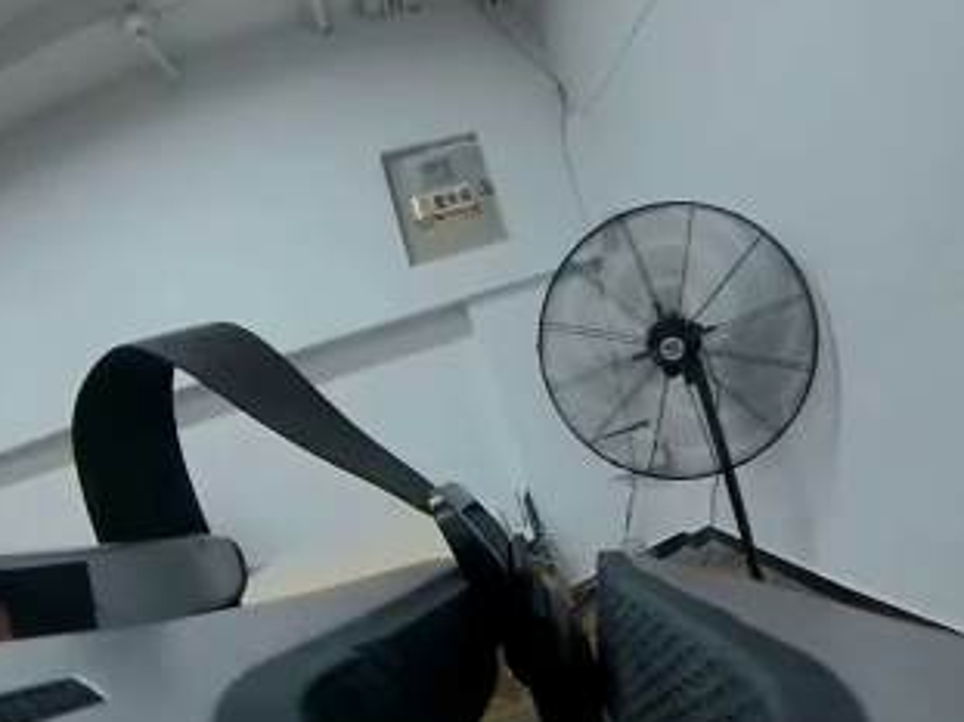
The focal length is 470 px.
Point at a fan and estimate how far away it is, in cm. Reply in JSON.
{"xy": [674, 317], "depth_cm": 135.5}
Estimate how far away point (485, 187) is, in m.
2.27
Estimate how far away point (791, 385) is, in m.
1.30
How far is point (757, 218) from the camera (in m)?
1.38
